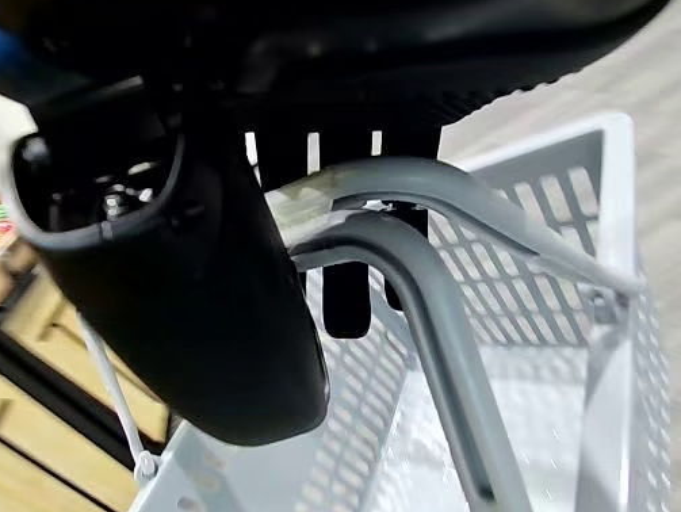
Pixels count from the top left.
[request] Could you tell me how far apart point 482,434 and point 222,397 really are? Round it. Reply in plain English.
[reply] Close to 5 cm.
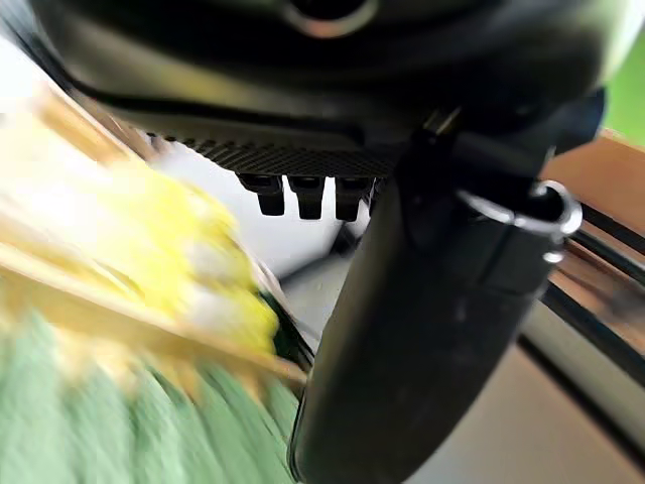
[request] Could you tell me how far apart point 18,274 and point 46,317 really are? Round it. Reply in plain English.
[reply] Close to 4 cm.
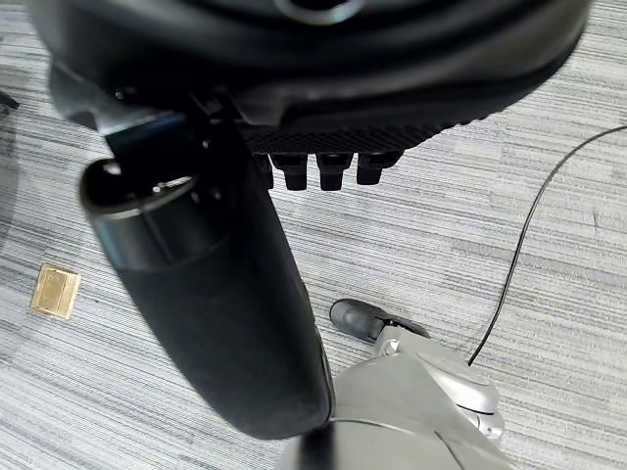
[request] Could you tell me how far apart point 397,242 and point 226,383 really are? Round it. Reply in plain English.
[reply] Close to 57 cm.
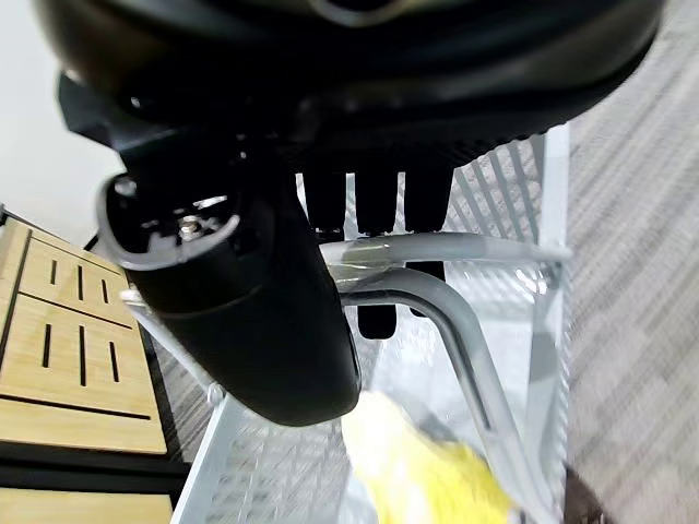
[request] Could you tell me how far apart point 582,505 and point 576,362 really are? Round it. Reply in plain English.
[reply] Close to 21 cm.
